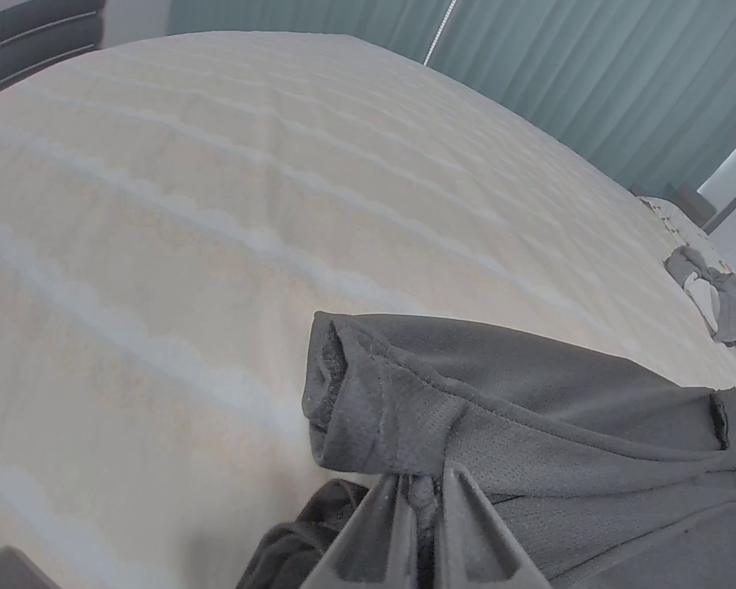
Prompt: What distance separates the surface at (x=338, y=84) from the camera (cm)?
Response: The camera is 40.5 cm from the surface at (x=338, y=84).

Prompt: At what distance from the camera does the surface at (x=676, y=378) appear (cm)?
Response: The surface at (x=676, y=378) sits about 20.4 cm away.

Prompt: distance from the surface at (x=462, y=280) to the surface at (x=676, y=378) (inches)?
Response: It comes to 10.9 in.

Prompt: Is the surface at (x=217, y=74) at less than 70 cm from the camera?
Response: Yes.

